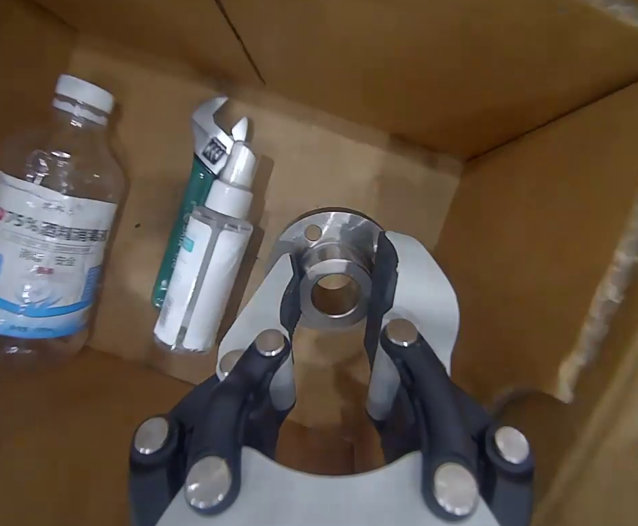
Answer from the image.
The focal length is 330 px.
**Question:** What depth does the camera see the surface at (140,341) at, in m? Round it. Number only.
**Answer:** 0.25

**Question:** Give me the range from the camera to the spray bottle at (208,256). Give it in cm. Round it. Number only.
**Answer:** 20

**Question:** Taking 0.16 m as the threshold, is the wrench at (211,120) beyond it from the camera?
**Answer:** Yes.

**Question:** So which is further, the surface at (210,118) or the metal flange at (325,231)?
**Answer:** surface at (210,118)

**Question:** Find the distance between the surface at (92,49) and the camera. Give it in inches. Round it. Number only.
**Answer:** 9

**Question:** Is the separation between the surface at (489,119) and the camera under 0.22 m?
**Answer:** Yes.

